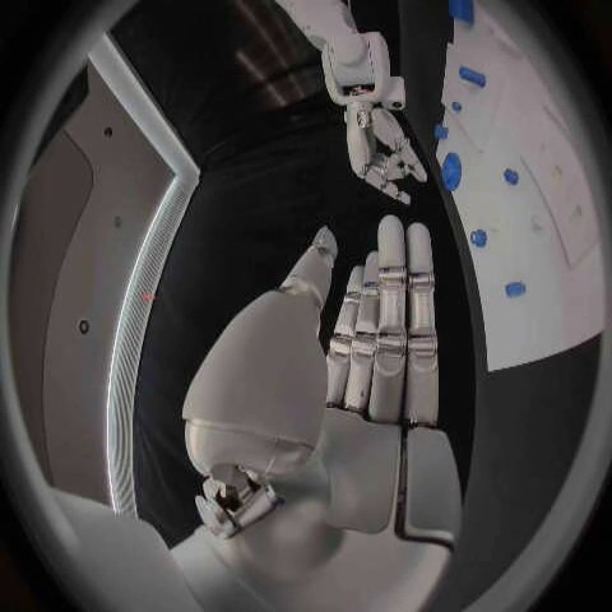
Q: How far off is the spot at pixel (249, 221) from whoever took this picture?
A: Roughly 912 mm from the viewpoint.
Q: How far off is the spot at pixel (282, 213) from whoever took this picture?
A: Roughly 858 mm from the viewpoint.
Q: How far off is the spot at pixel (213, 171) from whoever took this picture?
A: Roughly 1277 mm from the viewpoint.
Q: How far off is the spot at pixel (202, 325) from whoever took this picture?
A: Roughly 809 mm from the viewpoint.
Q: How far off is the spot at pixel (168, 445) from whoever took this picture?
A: Roughly 698 mm from the viewpoint.
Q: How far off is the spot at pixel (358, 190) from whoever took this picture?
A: Roughly 767 mm from the viewpoint.
